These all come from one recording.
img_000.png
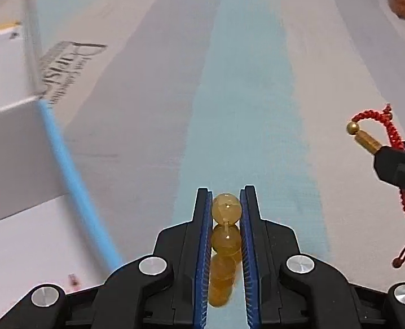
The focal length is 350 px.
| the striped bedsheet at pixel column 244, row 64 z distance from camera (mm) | 541 |
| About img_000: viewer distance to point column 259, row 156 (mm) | 390 |
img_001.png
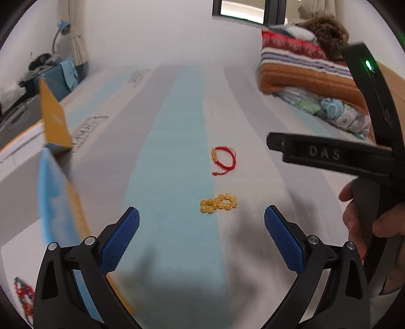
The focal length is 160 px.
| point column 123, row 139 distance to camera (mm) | 355 |
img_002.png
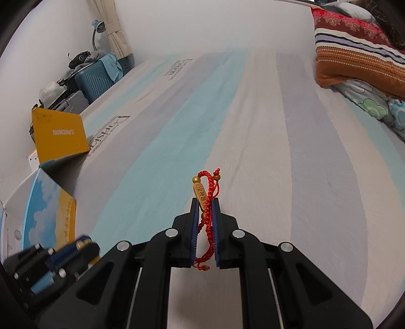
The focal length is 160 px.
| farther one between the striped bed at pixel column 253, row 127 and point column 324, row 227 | striped bed at pixel column 253, row 127 |
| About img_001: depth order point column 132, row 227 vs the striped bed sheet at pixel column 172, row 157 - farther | striped bed sheet at pixel column 172, row 157 |
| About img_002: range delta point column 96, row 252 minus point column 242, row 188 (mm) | -122 |
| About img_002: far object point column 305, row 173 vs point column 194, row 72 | point column 194, row 72 |
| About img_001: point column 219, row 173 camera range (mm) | 286 |
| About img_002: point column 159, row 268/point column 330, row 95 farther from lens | point column 330, row 95 |
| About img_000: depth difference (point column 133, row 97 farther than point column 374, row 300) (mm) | 394 |
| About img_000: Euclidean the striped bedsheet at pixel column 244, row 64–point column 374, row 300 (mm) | 510 |
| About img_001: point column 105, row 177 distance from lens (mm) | 259 |
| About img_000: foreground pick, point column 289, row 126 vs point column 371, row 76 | point column 289, row 126 |
